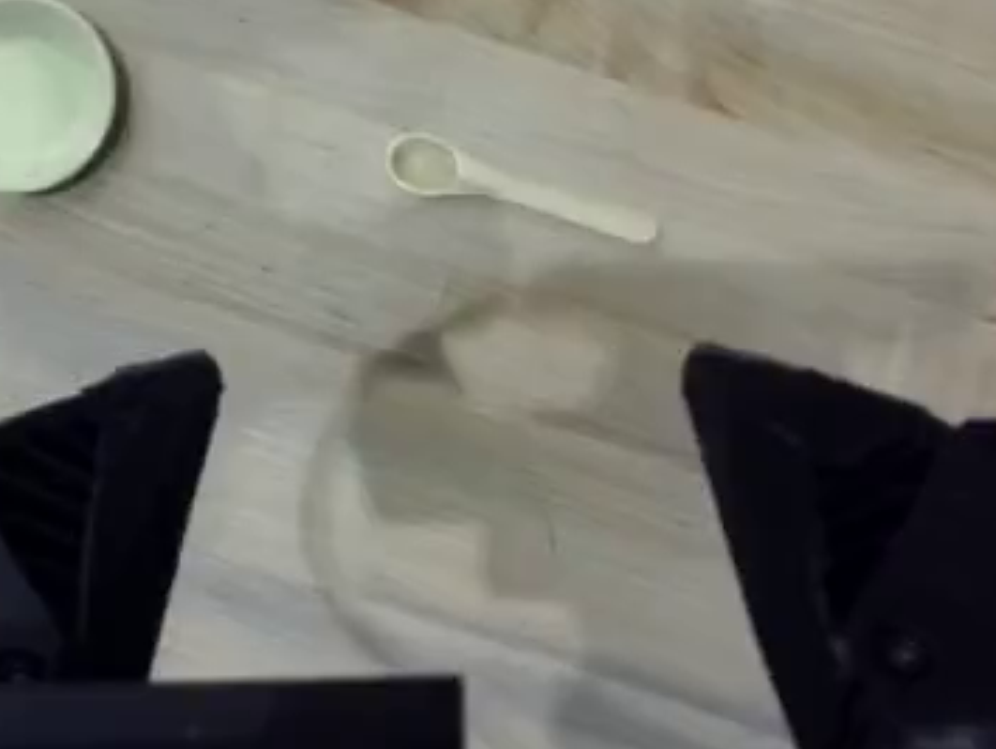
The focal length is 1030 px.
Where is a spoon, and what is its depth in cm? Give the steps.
Position in the image: (513, 190)
Opposite edges: (387, 155), (657, 223)
Span in pixels = sqrt((657 - 387)^2 + (223 - 155)^2) = 278 px
Physical span ≈ 11.0 cm
Depth = focal length * physical span / span in pixels = 1030 * 11.0 / 278 = 40.8 cm
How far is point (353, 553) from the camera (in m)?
0.411
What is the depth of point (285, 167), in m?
0.413
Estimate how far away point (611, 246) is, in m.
0.408
